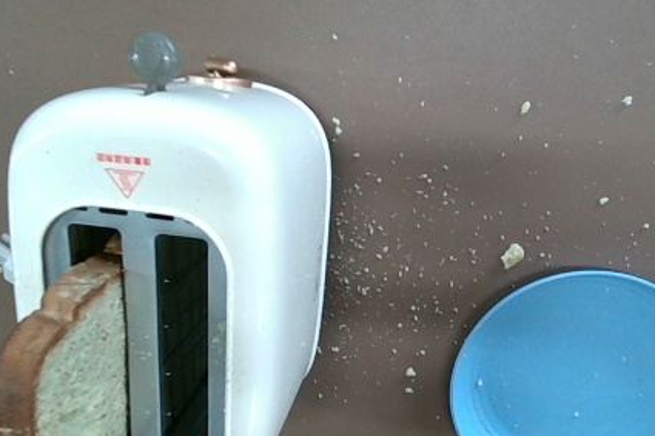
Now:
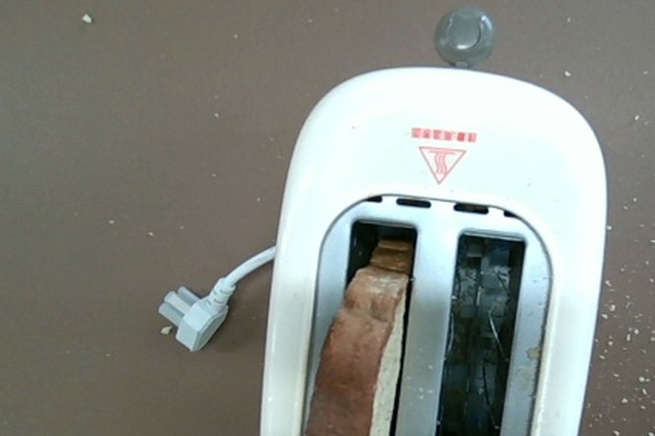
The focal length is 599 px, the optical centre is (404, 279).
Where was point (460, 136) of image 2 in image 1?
[136, 160]
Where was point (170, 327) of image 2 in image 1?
[0, 268]
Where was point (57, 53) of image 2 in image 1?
out of view
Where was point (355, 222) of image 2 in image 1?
[70, 225]
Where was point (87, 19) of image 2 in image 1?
out of view
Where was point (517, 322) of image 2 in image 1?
[208, 301]
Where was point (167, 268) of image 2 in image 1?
out of view
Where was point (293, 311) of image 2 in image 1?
[28, 297]
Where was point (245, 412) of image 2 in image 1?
hidden
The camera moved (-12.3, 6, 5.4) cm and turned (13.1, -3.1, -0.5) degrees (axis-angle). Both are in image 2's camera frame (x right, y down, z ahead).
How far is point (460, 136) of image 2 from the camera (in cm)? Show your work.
In image 1: (136, 160)
Lens distortion: small
Without the rotation = (136, 160) rotated by (-13.1, 3.1, 0.5) degrees = (179, 297)
Parallax in x = 179 - 460 = -281 px
Pixels from centre = 179 - 404 = -225 px
Depth = (focal length * move right - pixels from centre * move ahead) / parallax = (599 * (-12.3) - (-225) * 5.4) / (-281) = (-7367.7 - (-1215)) / (-281) = -6152.7 / (-281) = 21.9 cm
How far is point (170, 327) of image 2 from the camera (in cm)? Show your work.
In image 1: (0, 268)
Lens distortion: small
Without the rotation = (0, 268) rotated by (-13.1, 3.1, 0.5) degrees = (37, 401)
Parallax in x = 37 - 170 = -133 px
Pixels from centre = 37 - 404 = -367 px
Depth = (focal length * move right - pixels from centre * move ahead) / parallax = (599 * (-12.3) - (-367) * 5.4) / (-133) = (-7367.7 - (-1981.8)) / (-133) = -5385.9 / (-133) = 40.5 cm
